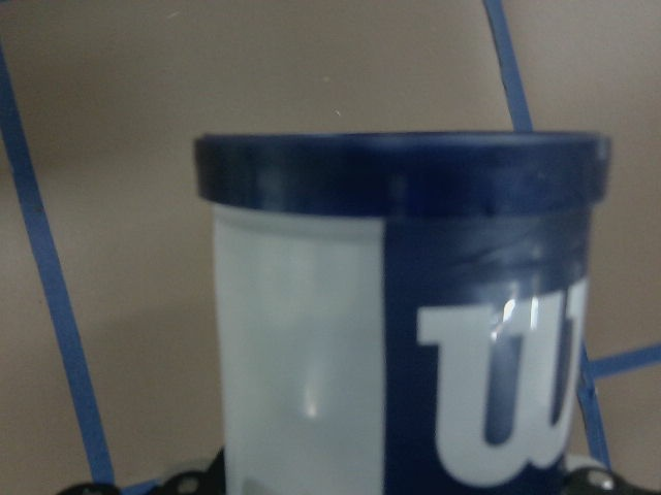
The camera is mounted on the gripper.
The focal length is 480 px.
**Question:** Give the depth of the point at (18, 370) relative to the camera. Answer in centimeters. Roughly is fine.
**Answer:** In camera coordinates, the point at (18, 370) has a depth of 22 centimeters.

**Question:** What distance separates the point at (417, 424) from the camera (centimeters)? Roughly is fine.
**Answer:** Relative to the camera, the point at (417, 424) sits at a depth of 14 centimeters.

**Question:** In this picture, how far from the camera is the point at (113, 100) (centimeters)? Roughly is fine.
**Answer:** The camera sees the point at (113, 100) at a depth of 23 centimeters.

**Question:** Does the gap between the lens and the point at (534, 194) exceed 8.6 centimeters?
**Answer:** yes

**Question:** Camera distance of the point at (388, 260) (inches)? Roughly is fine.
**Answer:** The distance from the camera to the point at (388, 260) is 6 inches.

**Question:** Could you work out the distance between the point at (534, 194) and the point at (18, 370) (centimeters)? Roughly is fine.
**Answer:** The distance from the point at (534, 194) to the point at (18, 370) is 25 centimeters.

